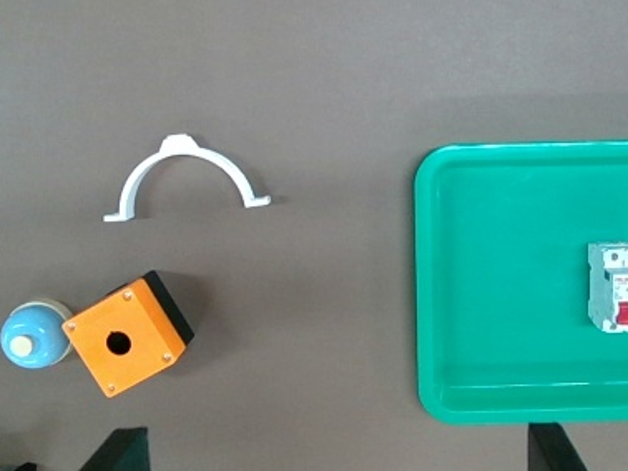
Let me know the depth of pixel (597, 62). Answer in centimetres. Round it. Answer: It's 55 centimetres away.
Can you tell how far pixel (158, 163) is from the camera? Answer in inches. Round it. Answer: About 24 inches.
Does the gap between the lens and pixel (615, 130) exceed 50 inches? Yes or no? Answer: no
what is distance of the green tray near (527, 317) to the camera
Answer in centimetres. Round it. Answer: Estimated at 61 centimetres.
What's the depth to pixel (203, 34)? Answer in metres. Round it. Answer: Pixel (203, 34) sits about 0.58 metres away.
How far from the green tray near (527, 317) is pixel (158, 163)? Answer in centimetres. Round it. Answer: Estimated: 38 centimetres.
